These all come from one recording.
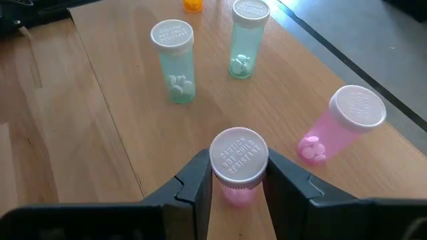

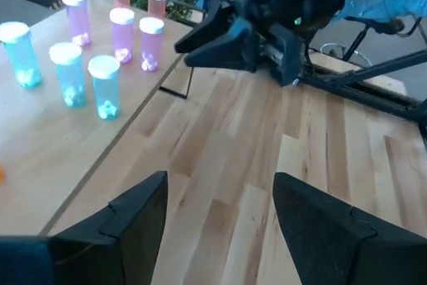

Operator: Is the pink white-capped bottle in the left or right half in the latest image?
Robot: Left.
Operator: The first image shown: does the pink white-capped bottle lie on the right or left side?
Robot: Right.
